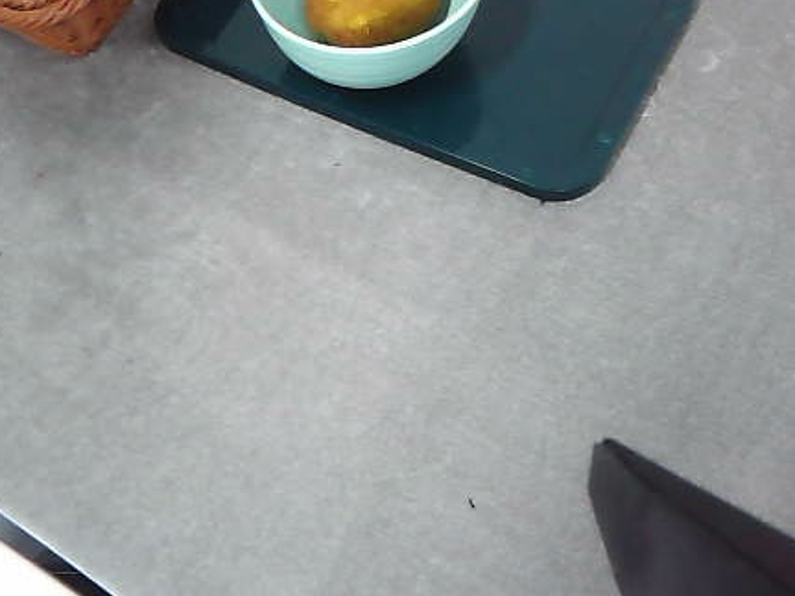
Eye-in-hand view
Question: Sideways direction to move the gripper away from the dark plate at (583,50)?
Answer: Left.

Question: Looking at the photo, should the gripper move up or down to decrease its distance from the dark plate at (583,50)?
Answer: Up.

